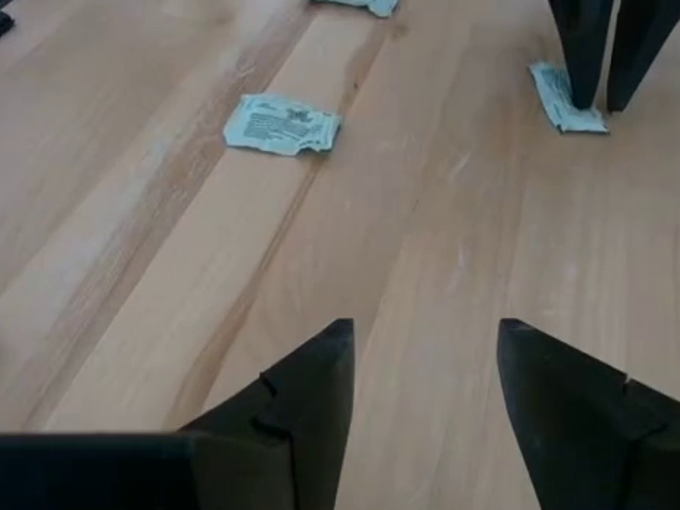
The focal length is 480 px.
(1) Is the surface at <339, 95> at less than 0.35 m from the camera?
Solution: yes
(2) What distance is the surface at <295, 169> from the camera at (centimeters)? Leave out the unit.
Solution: 22.0
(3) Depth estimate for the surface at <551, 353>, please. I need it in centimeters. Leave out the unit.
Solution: 8.2
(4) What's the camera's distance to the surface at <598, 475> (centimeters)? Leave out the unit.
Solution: 6.4
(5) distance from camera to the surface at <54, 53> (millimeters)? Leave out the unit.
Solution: 275
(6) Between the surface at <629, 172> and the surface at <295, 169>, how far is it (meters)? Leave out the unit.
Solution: 0.155
